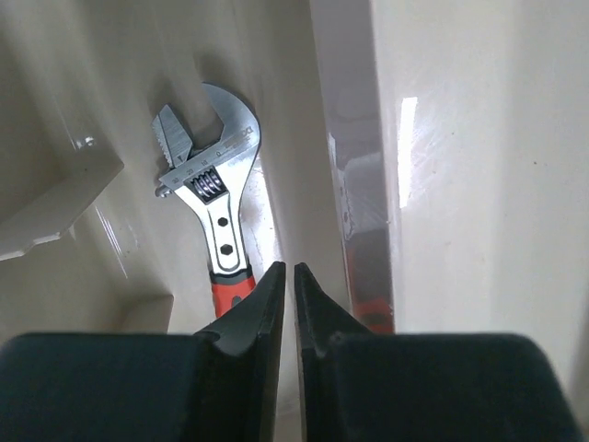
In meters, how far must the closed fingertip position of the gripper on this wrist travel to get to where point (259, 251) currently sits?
0.115

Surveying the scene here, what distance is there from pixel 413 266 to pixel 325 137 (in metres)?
0.126

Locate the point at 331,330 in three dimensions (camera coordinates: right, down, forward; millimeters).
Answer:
(8, 24, 81)

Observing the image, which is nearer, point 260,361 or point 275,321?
point 260,361

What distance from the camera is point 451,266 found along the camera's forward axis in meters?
0.289

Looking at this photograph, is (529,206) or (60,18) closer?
(60,18)

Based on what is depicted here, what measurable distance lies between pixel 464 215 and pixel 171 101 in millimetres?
219

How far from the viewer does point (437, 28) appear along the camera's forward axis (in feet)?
0.701

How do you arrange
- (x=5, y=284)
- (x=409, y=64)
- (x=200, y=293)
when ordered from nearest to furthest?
(x=5, y=284) → (x=409, y=64) → (x=200, y=293)

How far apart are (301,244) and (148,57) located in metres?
0.155

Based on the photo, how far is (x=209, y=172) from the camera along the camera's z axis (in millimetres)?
226

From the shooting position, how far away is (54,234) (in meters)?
0.135

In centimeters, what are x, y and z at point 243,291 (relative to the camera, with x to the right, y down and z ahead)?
(-3.9, 4.6, 25.7)

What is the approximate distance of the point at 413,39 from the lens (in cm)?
21.4

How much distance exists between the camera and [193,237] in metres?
0.246

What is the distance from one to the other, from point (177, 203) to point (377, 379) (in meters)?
0.222

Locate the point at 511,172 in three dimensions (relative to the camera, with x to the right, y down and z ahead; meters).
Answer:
(0.156, -0.039, 0.257)

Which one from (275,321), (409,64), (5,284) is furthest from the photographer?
(409,64)

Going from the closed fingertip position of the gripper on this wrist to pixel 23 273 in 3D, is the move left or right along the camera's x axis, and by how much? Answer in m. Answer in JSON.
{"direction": "left", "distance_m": 0.115}

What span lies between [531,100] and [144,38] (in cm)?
24.4

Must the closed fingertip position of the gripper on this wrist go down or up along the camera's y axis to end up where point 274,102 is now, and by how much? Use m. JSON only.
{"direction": "up", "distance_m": 0.096}

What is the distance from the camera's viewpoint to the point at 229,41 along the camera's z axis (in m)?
0.203

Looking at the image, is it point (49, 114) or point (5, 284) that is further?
point (49, 114)

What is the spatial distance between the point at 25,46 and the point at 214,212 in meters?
0.133

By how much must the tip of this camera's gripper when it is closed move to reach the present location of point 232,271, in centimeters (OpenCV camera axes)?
(-4.2, 1.3, 10.4)

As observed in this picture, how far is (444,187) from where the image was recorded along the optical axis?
0.259 m

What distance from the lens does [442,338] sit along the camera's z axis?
0.035m
